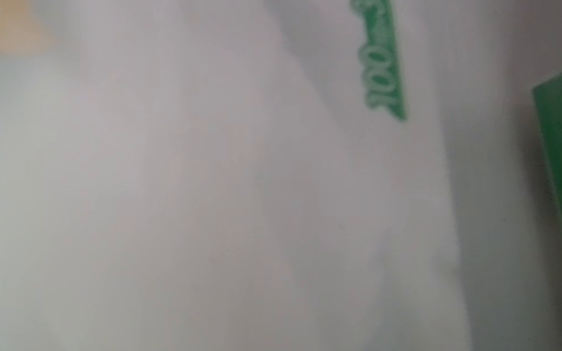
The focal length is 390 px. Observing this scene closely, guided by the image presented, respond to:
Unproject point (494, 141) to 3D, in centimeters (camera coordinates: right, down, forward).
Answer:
(6.3, -1.0, 14.1)

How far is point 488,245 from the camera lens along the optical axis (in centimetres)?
13.1

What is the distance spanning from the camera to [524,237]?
5.29 inches

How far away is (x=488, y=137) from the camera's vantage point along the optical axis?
14.1 cm

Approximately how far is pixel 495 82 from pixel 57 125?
13.9cm

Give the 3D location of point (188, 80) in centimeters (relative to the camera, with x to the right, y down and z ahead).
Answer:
(-1.5, -1.4, 6.0)

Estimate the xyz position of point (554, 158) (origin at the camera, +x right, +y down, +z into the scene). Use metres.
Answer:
(0.073, -0.004, 0.130)

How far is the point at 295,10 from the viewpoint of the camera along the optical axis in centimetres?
6.9

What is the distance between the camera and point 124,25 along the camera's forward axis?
0.06 meters

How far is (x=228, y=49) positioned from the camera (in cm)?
6.4

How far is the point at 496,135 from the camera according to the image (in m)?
0.14

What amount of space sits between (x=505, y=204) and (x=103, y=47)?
0.409ft

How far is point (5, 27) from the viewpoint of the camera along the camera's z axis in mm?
54

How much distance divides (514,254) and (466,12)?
0.08m

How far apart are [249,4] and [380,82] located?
25 mm

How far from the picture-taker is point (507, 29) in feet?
0.51
